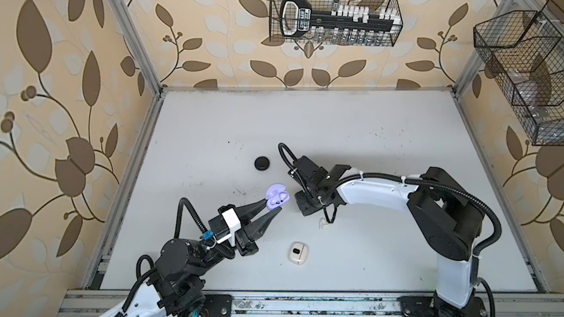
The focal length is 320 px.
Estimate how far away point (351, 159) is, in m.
1.03
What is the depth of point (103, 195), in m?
0.93
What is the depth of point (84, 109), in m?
0.86
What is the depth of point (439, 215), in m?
0.50
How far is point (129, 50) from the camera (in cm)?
108.5
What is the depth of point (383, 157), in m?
1.03
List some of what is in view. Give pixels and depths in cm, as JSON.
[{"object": "black round earbud case", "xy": [262, 163], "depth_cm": 101.0}, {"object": "beige earbud case", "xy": [298, 253], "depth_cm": 81.9}, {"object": "black tool in basket", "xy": [297, 18], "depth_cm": 85.3}]
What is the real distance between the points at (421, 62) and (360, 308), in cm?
83.7
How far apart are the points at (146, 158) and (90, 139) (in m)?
0.20
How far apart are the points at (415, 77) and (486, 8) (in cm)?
32.2
